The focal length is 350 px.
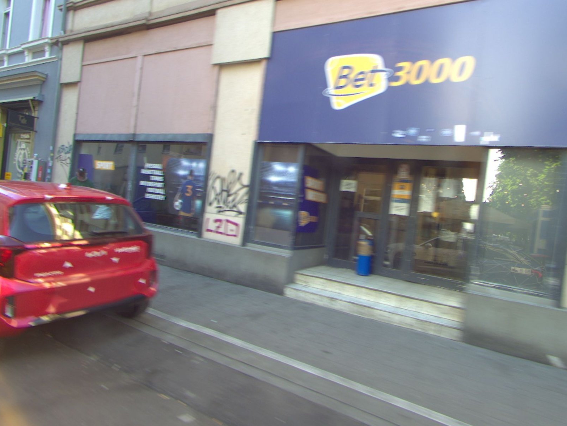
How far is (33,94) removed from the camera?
1043 cm

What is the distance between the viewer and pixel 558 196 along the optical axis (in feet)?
13.6

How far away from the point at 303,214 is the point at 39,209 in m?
3.74

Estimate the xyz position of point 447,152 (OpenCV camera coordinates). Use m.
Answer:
(2.80, -0.99, 5.81)

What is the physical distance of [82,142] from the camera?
9.30m

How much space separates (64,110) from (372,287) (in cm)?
920

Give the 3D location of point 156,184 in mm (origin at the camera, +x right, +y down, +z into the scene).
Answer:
(-2696, -584, 7681)

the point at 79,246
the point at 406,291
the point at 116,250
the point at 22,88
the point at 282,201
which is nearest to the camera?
the point at 79,246

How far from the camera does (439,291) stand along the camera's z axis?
5.51m

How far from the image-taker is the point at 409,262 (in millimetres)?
6057

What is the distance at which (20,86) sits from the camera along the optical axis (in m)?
11.1

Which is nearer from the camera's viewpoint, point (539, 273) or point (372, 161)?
point (539, 273)

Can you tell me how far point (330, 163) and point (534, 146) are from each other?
356cm

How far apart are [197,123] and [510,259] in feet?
19.1

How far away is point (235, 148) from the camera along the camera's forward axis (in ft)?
21.5

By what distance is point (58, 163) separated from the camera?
9.82 m

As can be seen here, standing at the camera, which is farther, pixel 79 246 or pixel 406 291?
pixel 406 291

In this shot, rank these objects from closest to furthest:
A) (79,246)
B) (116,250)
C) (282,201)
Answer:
(79,246)
(116,250)
(282,201)

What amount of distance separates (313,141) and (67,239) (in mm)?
3617

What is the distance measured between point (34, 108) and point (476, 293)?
11978 mm

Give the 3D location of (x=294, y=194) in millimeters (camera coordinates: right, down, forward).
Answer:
(189, -301, 5853)

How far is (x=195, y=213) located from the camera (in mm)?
7068

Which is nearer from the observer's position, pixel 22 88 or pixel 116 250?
pixel 116 250
